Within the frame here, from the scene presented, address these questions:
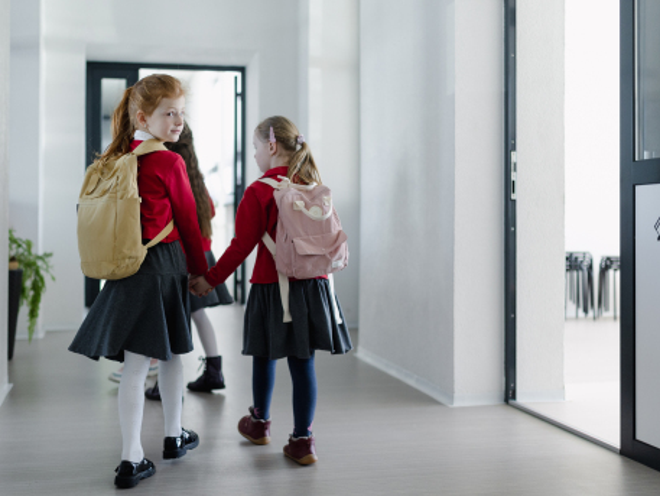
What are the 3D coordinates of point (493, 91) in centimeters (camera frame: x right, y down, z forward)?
(71, -68, 300)

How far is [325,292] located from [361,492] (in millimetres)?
615

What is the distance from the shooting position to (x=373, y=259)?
160 inches

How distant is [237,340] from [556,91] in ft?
9.21

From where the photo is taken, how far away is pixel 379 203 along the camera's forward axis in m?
3.94

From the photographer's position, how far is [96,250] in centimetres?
190

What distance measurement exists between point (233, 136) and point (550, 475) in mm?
5190

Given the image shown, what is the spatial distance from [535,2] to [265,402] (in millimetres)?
2055

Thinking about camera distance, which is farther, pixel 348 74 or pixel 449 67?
pixel 348 74

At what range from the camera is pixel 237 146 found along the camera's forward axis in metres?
6.54

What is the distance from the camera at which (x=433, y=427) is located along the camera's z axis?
2610 mm

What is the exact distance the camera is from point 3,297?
9.97 ft

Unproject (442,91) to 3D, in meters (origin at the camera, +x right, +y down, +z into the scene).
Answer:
(0.50, -0.70, 3.07)

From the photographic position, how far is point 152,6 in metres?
5.62

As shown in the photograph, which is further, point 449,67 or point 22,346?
point 22,346

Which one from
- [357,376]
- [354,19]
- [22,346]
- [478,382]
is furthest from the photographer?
[354,19]

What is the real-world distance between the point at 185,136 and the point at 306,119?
2.69 m

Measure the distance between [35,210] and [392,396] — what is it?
339 centimetres

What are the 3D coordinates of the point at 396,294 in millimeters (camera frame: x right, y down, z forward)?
(357, 249, 3684)

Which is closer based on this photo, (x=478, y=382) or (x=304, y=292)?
(x=304, y=292)

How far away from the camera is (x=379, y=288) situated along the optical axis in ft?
13.0

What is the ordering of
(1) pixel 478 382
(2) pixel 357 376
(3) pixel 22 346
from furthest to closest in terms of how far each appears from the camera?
(3) pixel 22 346 > (2) pixel 357 376 > (1) pixel 478 382

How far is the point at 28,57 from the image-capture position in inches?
203
